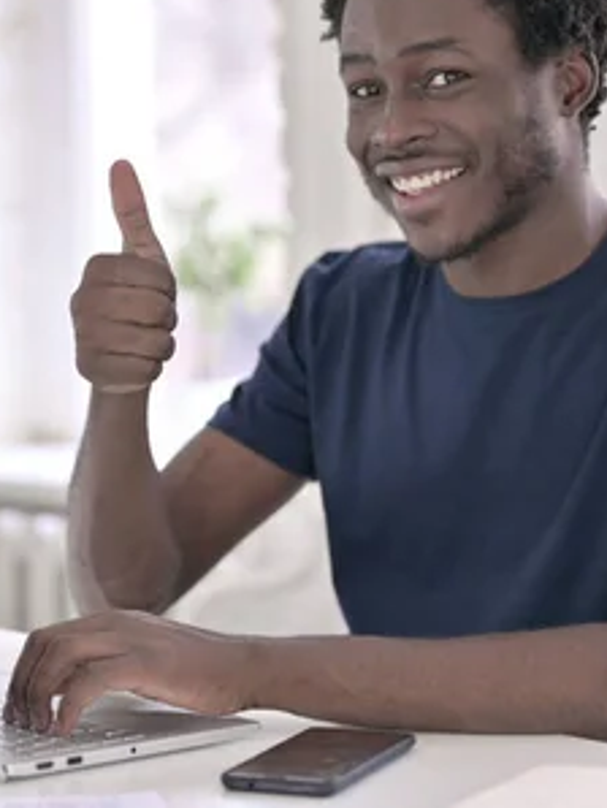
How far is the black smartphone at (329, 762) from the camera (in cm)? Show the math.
Opposite edges: (221, 778), (413, 736)
True size across the view ≈ 10.9 cm
Size in pixels = sqrt((413 - 221)^2 + (778 - 736)^2) = 197 px
Focal length ≈ 2000 px
Distance = focal length * true size / size in pixels = 2000 * 10.9 / 197 = 110.7 cm
